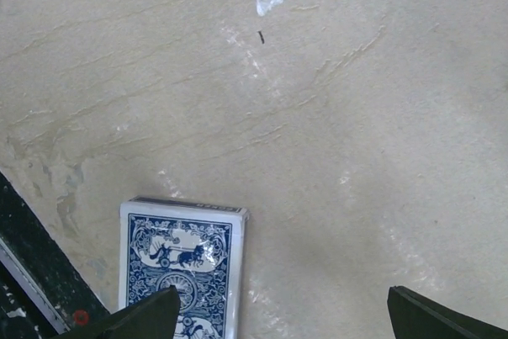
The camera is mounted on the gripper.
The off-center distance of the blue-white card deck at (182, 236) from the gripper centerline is 52 mm to the left.
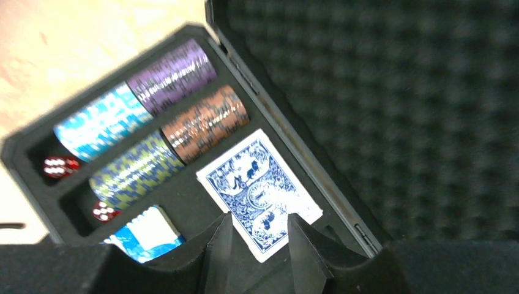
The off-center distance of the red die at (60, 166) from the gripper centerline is 174 mm to the left.
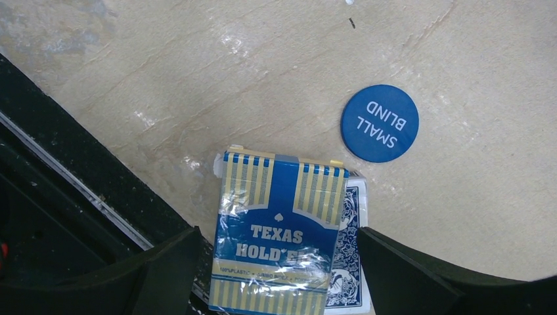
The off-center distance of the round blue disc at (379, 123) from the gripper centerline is 64 mm to the right.
